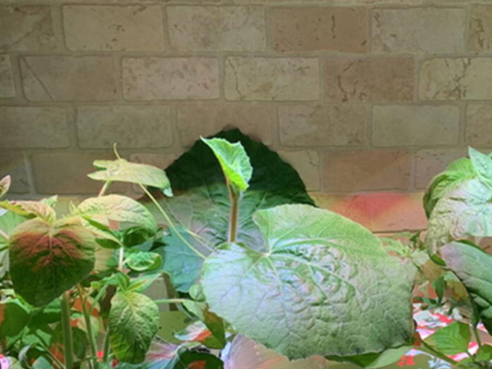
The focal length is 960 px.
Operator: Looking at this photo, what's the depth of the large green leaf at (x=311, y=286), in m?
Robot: 0.686
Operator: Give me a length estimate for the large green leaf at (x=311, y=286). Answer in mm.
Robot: 151
